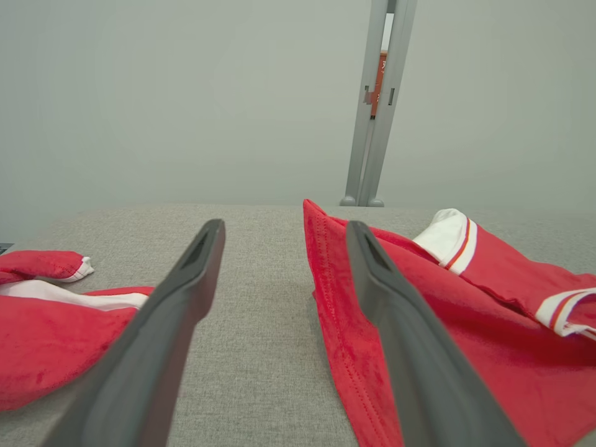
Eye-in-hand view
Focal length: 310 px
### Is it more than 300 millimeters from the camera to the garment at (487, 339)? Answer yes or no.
No.

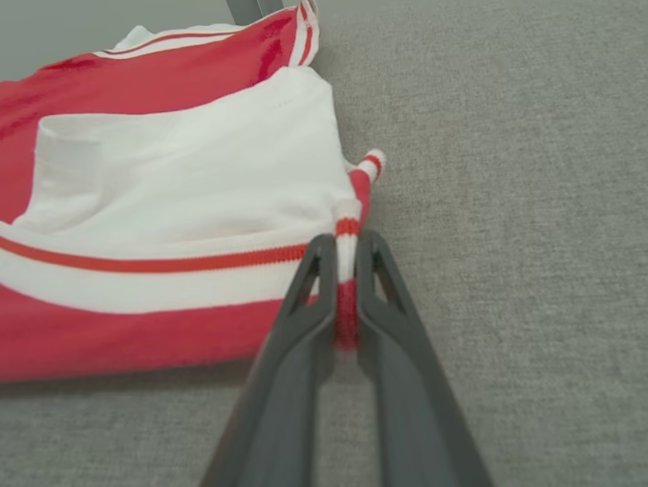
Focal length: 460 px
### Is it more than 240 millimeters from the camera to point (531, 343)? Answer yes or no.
No.

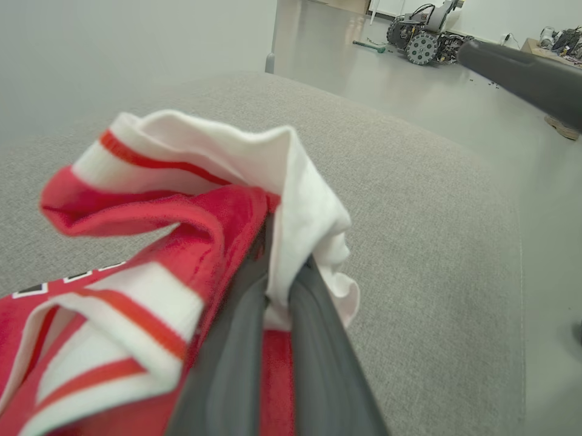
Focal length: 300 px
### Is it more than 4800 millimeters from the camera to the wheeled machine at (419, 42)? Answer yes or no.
No.

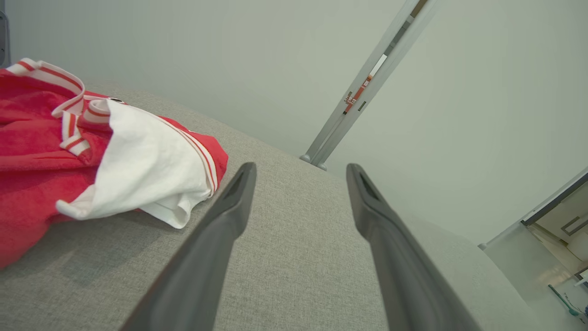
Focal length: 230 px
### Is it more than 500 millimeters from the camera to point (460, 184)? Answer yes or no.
Yes.

